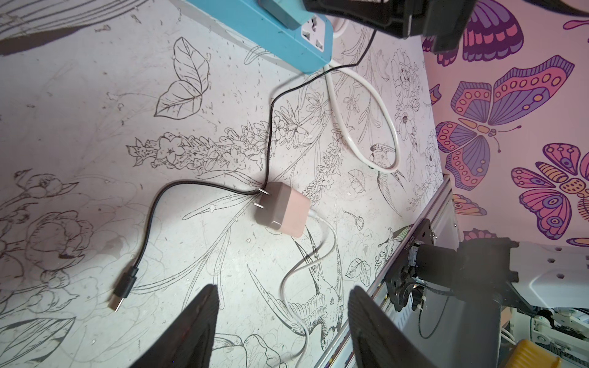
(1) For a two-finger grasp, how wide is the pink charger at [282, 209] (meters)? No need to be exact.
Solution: about 0.05 m
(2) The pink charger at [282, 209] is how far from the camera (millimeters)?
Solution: about 190 mm
